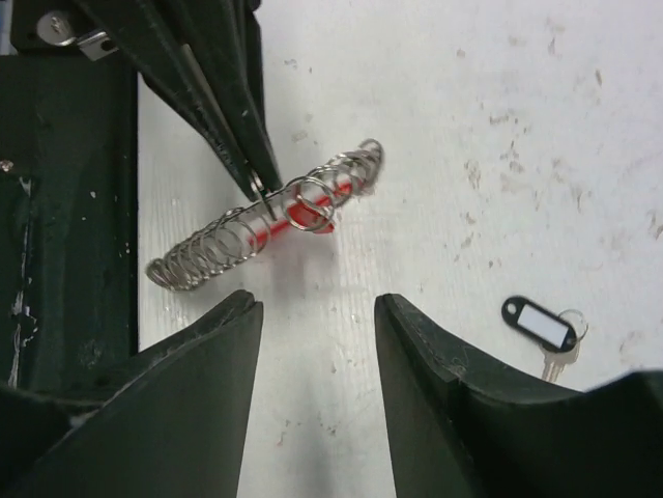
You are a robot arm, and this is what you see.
The camera's distance to pixel column 633, row 246 is greater than its distance to pixel column 283, row 197 by 0.130 meters.
In camera coordinates, pixel column 332, row 42 has a depth of 0.339 meters.
In camera coordinates, pixel column 658, row 23 has a depth of 0.373 meters.
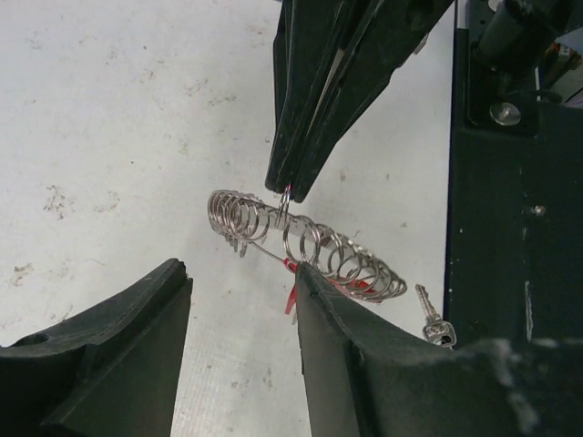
The camera's distance to pixel column 97, row 245 is greater than its distance to pixel column 149, row 334 by 0.236 meters.
In camera coordinates, pixel column 265, row 259 has a depth of 0.337 meters.
In camera coordinates, pixel column 174, row 174 has a depth of 0.364 meters.
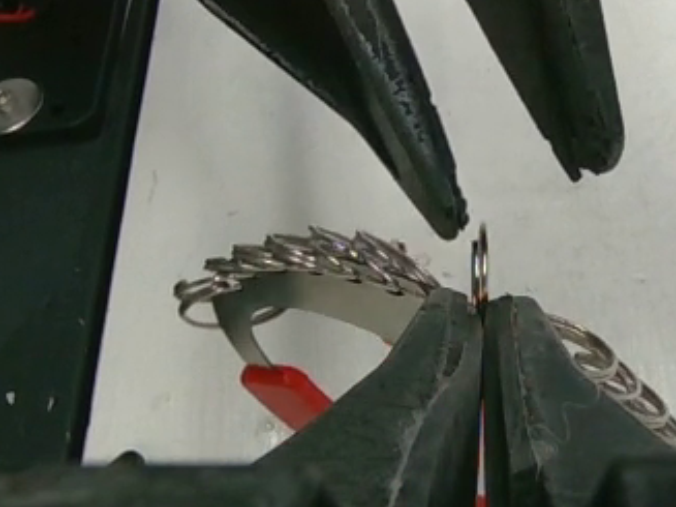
The camera's distance to pixel column 36, row 247 is greater than its distance to pixel column 350, row 483 by 0.279 meters.
In camera coordinates, pixel column 356, row 15 has a depth of 0.126 meters.
In camera coordinates, pixel column 495, row 137 has a depth of 0.336 meters.
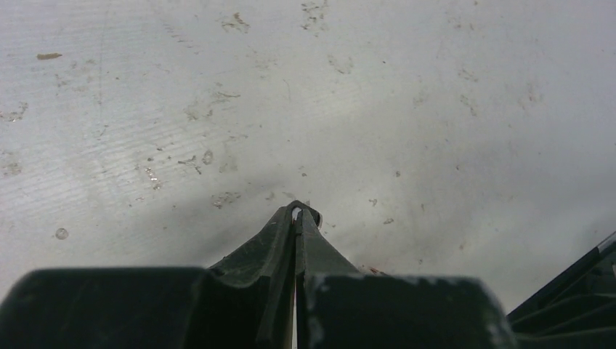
The camera's distance to pixel column 591, row 271 is greater than its distance to pixel column 19, row 81 by 0.214 meters.
In camera coordinates, pixel column 563, row 35 has a depth of 0.406 meters.
In camera coordinates, pixel column 22, row 75 has a depth of 0.188 meters.
